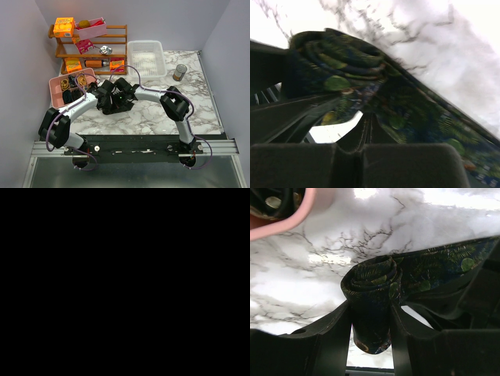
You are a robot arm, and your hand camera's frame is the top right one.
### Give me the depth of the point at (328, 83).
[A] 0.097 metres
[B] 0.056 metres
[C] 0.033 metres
A

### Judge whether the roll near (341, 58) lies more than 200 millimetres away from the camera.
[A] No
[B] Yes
A

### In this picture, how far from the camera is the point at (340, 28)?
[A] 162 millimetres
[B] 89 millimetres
A

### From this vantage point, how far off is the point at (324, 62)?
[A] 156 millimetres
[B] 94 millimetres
B

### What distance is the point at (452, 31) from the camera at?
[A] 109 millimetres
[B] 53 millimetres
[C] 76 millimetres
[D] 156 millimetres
A

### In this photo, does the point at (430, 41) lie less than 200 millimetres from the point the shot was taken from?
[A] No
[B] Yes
B

